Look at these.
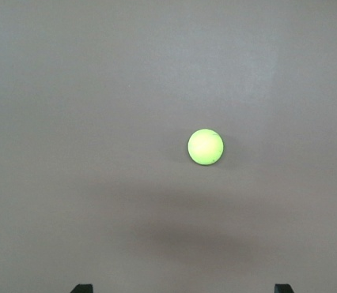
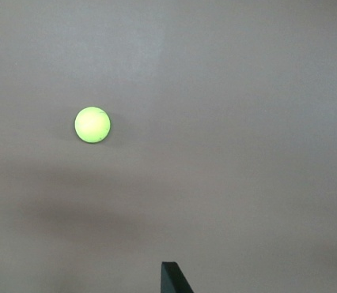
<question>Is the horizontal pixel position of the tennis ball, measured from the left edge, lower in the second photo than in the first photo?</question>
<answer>yes</answer>
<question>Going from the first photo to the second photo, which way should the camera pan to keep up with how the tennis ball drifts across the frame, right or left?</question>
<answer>left</answer>
